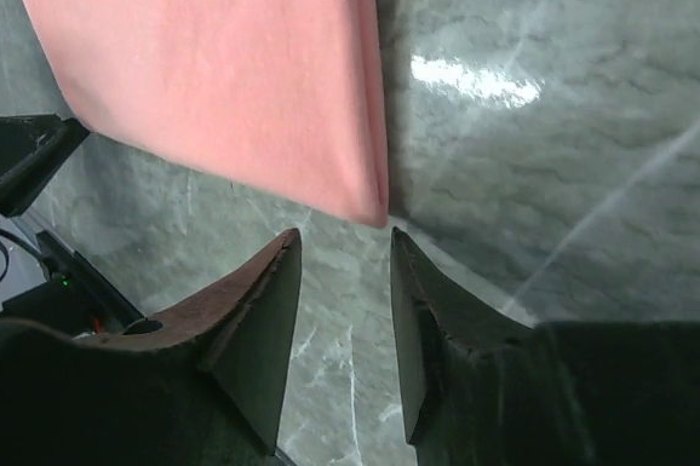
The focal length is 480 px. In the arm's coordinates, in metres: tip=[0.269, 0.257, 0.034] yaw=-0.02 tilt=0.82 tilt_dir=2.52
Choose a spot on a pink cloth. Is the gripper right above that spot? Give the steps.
Pink cloth: pixel (204, 22)
Spot straight below the gripper: (368, 227)
Gap right in the picture ≈ -0.075 m
Gap up in the picture ≈ 0.060 m
Picture right, in the arm's axes = (cos(yaw), sin(yaw)) = (cos(-0.02), sin(-0.02)) = (1.000, -0.020)
Picture up, in the arm's axes = (-sin(yaw), cos(yaw)) = (0.020, 1.000)
Move = gap right * picture right + gap up * picture up = -0.075 * (1.000, -0.020) + 0.060 * (0.020, 1.000) = (-0.074, 0.061) m
New position = tip + move = (0.269, 0.257) + (-0.074, 0.061) = (0.195, 0.318) m
Distance to move = sqrt((-0.074)^2 + 0.061^2) = 0.096 m
Lined up (within 0.02 m)? 0.096 >= 0.02, so no
